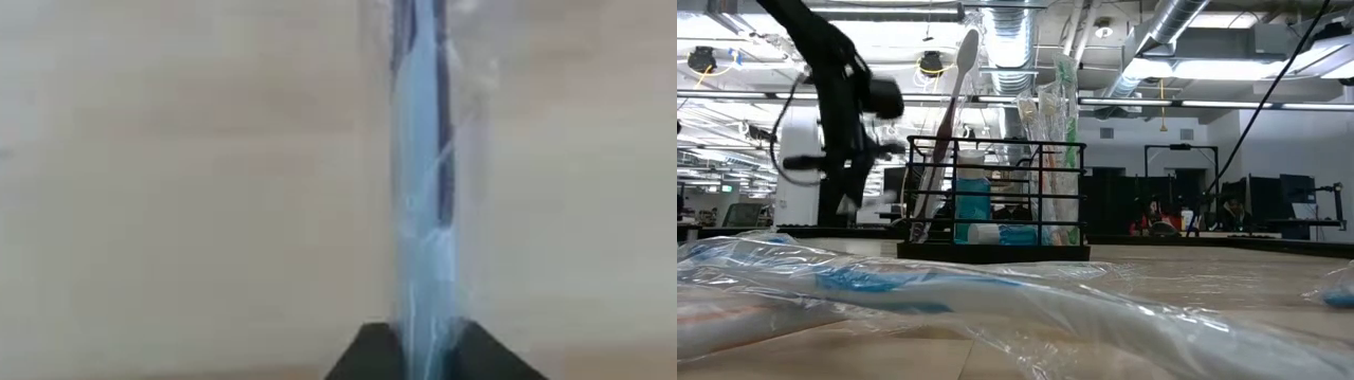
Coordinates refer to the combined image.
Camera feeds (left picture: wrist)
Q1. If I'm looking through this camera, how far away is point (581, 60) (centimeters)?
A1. Roughly 16.1 cm.

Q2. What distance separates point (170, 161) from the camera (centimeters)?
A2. It's about 15.0 cm away.

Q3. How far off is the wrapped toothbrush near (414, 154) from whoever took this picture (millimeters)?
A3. It's 157 mm away.

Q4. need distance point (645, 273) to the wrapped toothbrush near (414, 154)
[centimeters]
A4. Straight line: 6.7 cm.

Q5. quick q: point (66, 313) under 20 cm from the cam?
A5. yep

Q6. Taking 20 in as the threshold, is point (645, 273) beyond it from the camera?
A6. nope

